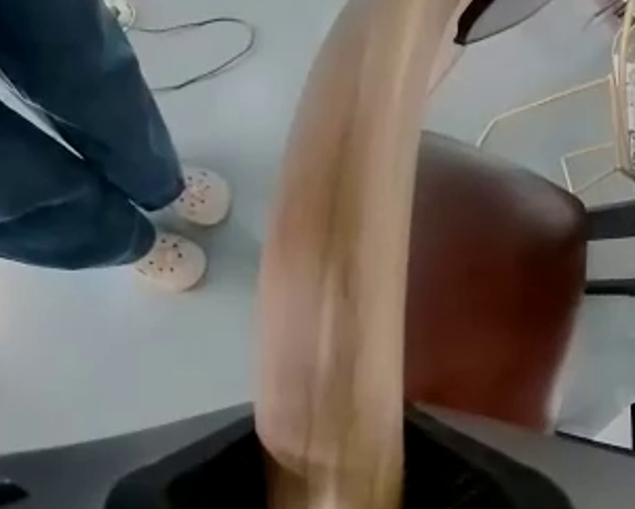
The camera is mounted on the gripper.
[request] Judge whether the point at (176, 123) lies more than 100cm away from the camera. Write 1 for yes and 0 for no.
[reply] 0
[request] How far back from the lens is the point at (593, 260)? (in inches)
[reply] 36.4in
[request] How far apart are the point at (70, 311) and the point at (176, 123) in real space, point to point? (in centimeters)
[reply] 52.8cm
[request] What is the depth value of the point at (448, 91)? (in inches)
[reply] 34.9in
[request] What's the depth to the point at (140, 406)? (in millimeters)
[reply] 655mm
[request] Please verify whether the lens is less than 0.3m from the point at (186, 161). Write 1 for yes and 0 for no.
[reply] 0
